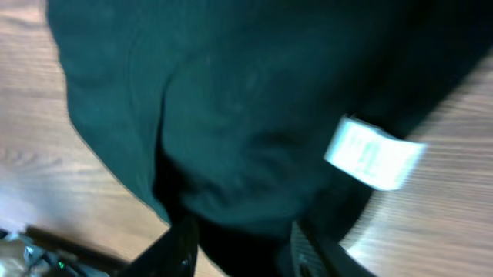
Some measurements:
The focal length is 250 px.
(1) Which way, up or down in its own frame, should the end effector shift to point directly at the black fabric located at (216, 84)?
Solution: You'd move up.
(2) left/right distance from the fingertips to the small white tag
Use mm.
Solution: Probably 76 millimetres to the right.
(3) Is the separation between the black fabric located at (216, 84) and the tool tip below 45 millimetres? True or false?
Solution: False.
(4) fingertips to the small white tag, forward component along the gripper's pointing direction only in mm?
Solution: Estimated 58 millimetres.
